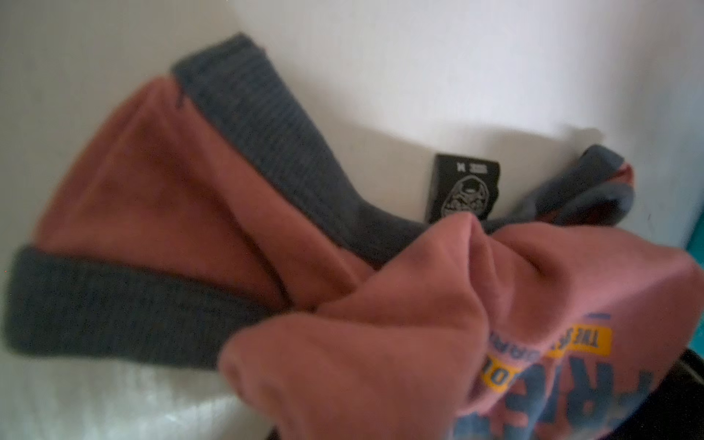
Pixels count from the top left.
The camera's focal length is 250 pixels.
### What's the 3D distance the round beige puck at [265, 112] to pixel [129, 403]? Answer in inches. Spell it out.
No round beige puck visible.

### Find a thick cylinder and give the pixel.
Thick cylinder not visible.

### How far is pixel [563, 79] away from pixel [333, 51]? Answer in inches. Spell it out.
Five inches.

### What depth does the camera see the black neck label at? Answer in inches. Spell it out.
Four inches.

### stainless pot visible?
No.

